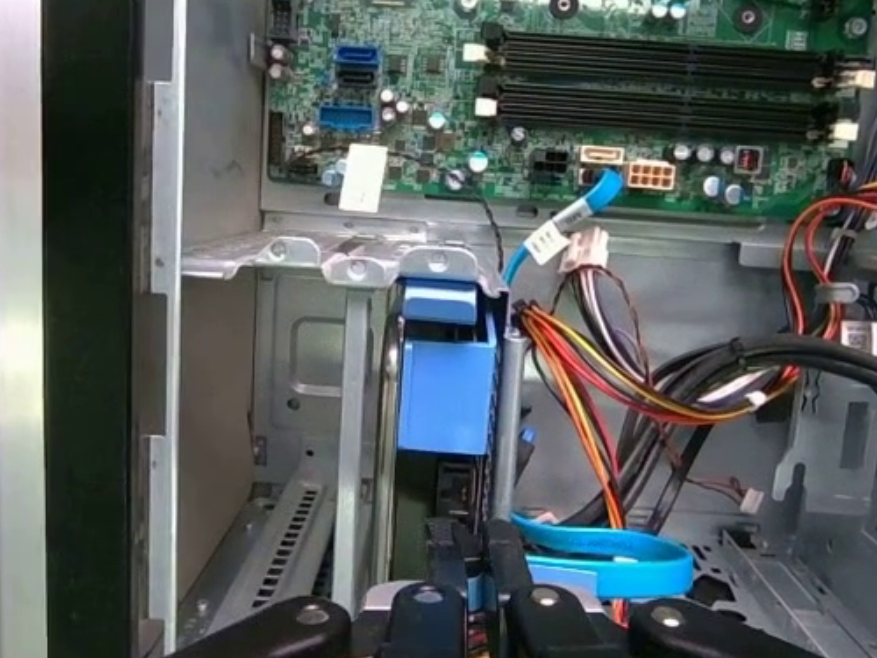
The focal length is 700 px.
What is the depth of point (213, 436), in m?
0.250
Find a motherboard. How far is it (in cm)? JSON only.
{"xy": [528, 21], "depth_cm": 28.3}
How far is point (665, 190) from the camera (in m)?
0.289
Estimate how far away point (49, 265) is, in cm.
14.3
